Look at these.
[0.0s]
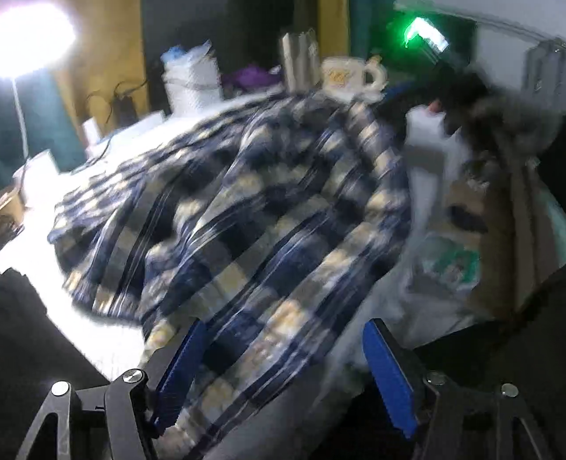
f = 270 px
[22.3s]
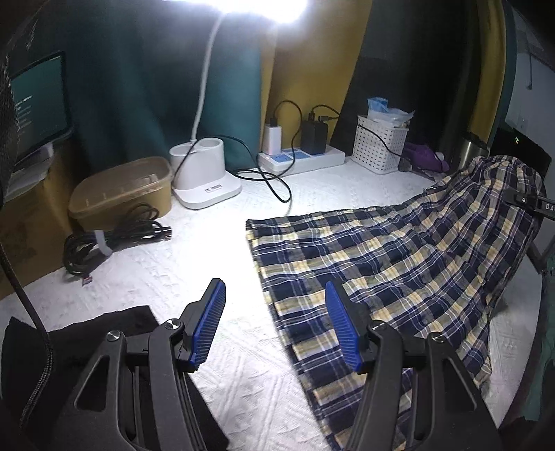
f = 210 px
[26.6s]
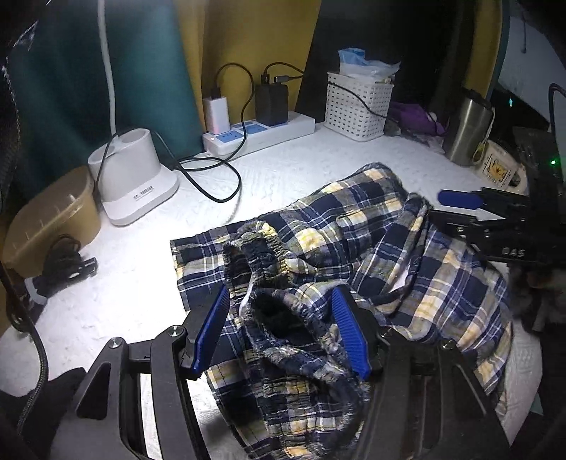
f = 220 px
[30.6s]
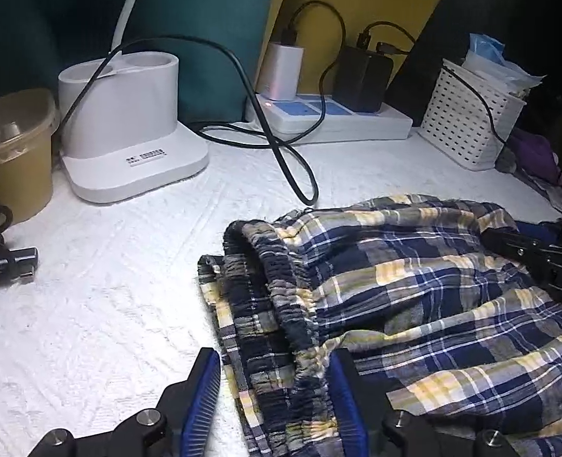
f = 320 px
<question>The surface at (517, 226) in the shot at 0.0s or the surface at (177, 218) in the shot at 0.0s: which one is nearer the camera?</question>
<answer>The surface at (177, 218) in the shot at 0.0s is closer.</answer>
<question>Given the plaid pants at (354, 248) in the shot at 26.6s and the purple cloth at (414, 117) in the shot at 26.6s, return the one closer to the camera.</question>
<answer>The plaid pants is the nearer one.</answer>
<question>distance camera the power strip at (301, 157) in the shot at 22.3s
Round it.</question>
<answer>Depth: 39 centimeters.</answer>
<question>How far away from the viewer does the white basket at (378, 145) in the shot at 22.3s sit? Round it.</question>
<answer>Estimated at 39 centimeters.</answer>
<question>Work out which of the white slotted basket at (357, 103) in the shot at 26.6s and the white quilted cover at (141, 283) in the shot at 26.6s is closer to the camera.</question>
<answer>The white quilted cover, by the look of it.</answer>
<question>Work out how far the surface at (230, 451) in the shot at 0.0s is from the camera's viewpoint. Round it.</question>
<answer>8 centimeters or so.</answer>
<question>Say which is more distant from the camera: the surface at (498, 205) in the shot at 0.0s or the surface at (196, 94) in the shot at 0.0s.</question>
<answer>The surface at (498, 205) in the shot at 0.0s is the more distant one.</answer>
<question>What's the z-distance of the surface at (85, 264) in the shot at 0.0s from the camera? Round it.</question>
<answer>Roughly 17 centimeters from the viewpoint.</answer>
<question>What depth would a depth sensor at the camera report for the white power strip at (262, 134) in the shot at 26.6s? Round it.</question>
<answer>The depth is 30 centimeters.</answer>
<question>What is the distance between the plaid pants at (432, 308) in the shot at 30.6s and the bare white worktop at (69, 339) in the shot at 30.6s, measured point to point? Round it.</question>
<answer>~16 centimeters</answer>
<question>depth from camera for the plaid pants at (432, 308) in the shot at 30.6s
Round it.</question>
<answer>13 centimeters or so.</answer>
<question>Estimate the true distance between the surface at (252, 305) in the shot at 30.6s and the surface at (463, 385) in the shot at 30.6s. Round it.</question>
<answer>Roughly 9 centimeters in a straight line.</answer>
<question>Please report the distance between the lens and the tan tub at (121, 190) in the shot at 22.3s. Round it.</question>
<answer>22 centimeters from the camera.</answer>
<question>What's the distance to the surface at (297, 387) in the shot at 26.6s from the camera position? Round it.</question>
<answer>10 centimeters, roughly.</answer>
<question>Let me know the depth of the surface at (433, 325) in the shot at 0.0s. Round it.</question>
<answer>Depth: 25 centimeters.</answer>
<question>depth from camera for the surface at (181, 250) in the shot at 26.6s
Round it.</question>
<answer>I'd say 16 centimeters.</answer>
